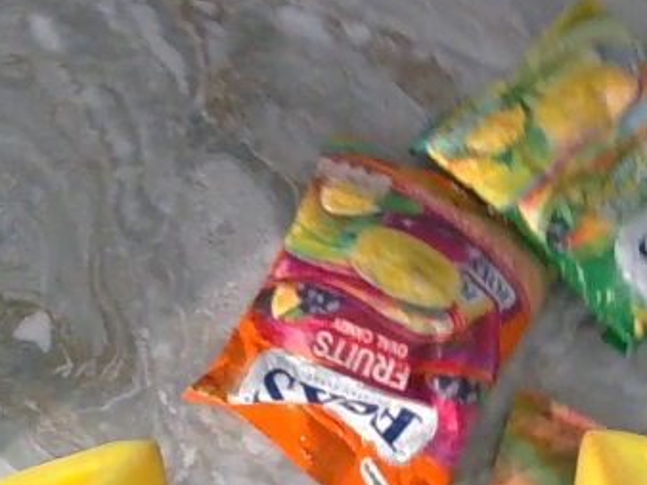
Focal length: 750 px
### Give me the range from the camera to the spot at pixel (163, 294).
389 millimetres.

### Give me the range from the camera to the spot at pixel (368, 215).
349 millimetres.

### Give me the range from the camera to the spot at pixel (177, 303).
386 millimetres.

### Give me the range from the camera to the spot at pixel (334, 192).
359 millimetres.

